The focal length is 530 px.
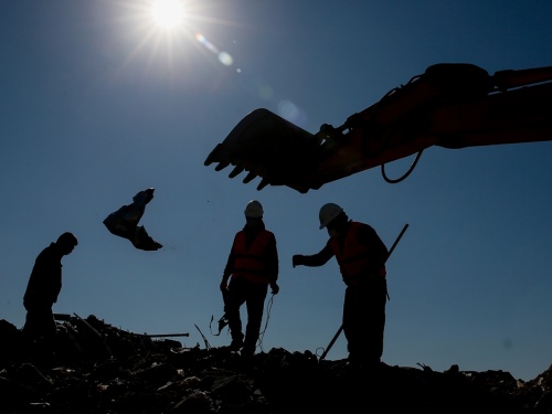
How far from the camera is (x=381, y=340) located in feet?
18.4

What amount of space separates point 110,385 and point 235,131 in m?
2.58

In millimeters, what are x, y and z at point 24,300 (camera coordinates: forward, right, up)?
(8096, -3770, -1406)

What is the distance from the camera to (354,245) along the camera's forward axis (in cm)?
571

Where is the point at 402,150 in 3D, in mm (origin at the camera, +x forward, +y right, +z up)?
(4239, 1025, 457)

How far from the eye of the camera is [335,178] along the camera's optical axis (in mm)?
4930

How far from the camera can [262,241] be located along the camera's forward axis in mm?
6937

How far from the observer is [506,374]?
5.99 m

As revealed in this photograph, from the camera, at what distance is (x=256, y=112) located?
17.0ft

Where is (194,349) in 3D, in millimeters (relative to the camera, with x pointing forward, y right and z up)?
(6737, -1017, -1789)

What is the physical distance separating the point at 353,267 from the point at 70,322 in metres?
5.71

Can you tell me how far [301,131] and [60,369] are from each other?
3.55 meters

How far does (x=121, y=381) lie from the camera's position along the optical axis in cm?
491

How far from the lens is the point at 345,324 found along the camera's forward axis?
5.77 m

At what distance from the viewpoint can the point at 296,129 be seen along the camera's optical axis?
519 centimetres
